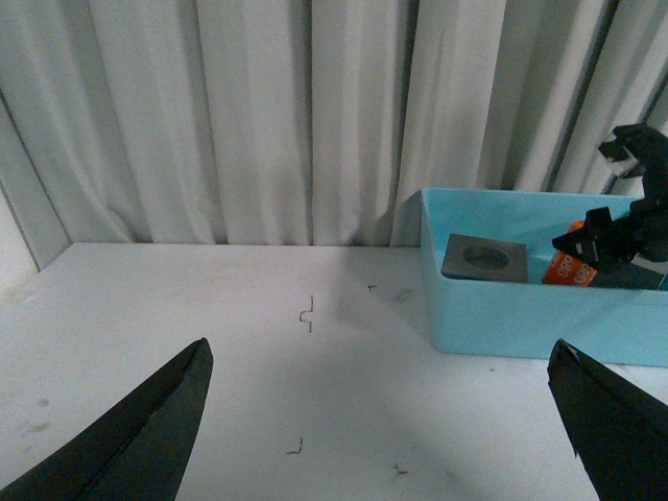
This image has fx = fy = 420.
(1) Tell me how far into the scene point x=302, y=175 sits, measured from the camera.
[A] 0.28 meters [B] 1.24 meters [C] 0.59 meters
Solution: [C]
(2) As seen in the photo, which lies farther from the camera: the cylinder at pixel x=569, y=270 or point x=95, y=270?
[A] point x=95, y=270 [B] the cylinder at pixel x=569, y=270
Solution: [A]
(3) what is distance of the recessed cube at pixel x=482, y=257 to the camera
[A] 0.25 meters [B] 0.48 meters [C] 0.13 meters [D] 0.07 meters
Solution: [B]
(4) How far is the box at pixel x=501, y=324 from me, looking through this camera?
[A] 0.43 meters [B] 0.14 meters [C] 0.24 meters [D] 0.08 meters
Solution: [A]
(5) What is the distance between the camera and point x=626, y=243?
[A] 0.26 meters [B] 0.38 meters
Solution: [B]
